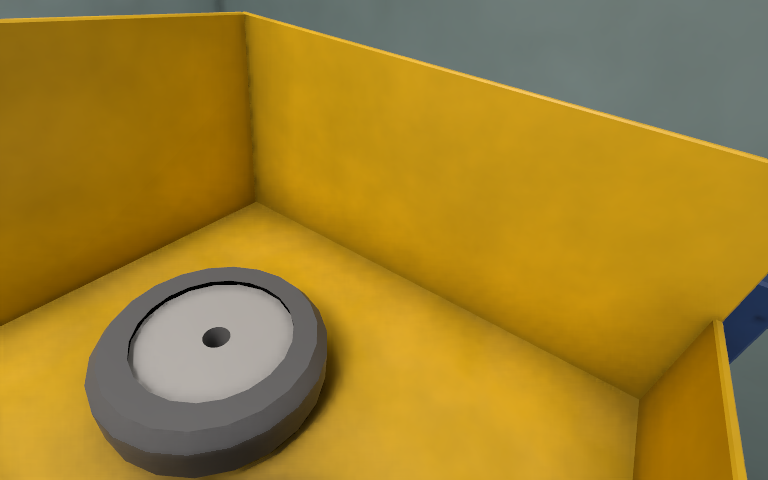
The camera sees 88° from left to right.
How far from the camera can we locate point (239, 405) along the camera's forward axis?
0.497 feet

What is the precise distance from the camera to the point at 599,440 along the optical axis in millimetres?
196

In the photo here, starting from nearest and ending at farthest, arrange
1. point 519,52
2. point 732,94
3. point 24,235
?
point 24,235
point 732,94
point 519,52

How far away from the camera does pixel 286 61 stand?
0.800ft

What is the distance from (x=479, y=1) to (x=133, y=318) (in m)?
1.256

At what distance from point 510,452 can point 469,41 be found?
124.4 cm

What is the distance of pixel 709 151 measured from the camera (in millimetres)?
154

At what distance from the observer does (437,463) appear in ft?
0.577

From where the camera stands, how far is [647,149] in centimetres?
16.5

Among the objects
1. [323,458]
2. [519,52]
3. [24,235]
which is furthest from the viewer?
[519,52]

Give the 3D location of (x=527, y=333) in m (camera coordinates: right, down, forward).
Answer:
(0.086, 0.056, 0.239)

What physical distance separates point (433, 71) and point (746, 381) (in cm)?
156.4

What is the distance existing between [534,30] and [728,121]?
528 mm

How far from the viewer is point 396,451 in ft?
0.583

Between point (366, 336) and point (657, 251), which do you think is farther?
point (366, 336)

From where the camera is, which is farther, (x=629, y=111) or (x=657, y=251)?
(x=629, y=111)

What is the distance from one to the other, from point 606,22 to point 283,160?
1.078 meters

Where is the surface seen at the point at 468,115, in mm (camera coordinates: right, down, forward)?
(42, -62, 199)

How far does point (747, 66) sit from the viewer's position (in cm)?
90.4

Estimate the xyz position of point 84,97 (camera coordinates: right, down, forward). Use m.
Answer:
(-0.144, -0.068, 0.190)

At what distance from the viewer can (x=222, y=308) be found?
0.631 ft

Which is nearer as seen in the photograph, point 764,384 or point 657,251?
point 657,251

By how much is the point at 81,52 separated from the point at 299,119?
11.4 centimetres
